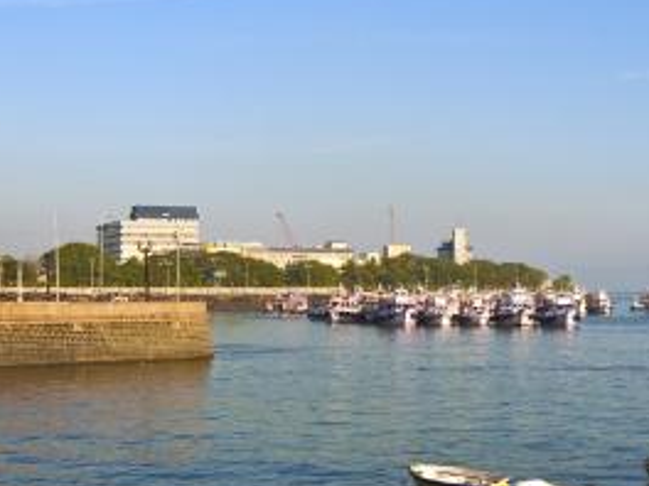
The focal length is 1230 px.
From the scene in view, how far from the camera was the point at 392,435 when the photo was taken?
182 ft

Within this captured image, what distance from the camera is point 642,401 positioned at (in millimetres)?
70401

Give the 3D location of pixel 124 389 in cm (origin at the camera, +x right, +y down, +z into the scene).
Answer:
(-1175, 858, 7162)

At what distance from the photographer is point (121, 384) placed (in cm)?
7436

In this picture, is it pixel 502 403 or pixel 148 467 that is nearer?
pixel 148 467

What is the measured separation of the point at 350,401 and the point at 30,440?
922 inches

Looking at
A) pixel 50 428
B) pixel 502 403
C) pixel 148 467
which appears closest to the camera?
pixel 148 467

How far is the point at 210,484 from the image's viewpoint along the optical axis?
42439 mm

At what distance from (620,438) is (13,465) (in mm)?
26482

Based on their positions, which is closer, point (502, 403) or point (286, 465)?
point (286, 465)

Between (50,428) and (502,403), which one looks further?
(502,403)

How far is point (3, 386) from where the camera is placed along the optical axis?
70874mm

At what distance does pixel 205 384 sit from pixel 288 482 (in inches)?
1387

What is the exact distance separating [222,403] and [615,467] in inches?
1036

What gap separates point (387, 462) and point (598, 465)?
26.6 feet

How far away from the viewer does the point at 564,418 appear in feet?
202

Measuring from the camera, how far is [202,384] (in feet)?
253

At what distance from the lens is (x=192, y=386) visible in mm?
75243

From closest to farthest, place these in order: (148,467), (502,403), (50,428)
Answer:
(148,467) < (50,428) < (502,403)

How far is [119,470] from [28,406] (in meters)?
18.9

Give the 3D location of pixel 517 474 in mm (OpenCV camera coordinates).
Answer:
(7029, 8474, 44732)

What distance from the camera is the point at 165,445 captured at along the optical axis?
51.0 meters

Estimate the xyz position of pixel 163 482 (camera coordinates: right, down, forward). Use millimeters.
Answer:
(-5640, 8392, 42722)
